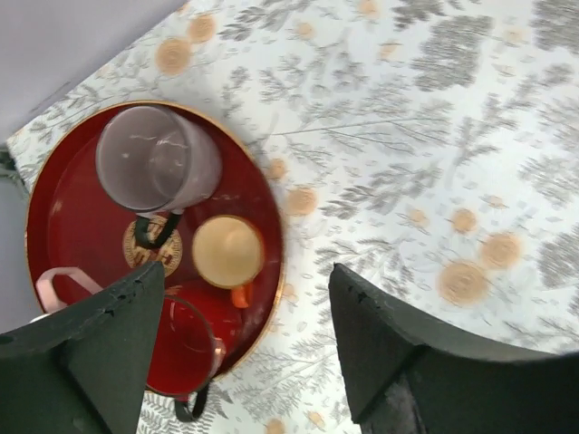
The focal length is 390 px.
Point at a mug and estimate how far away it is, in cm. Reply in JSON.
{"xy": [159, 159], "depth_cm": 38.6}
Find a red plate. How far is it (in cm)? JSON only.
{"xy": [79, 235], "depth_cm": 44.8}
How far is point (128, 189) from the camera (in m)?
0.338
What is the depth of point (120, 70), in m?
0.422
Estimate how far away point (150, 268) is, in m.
0.135
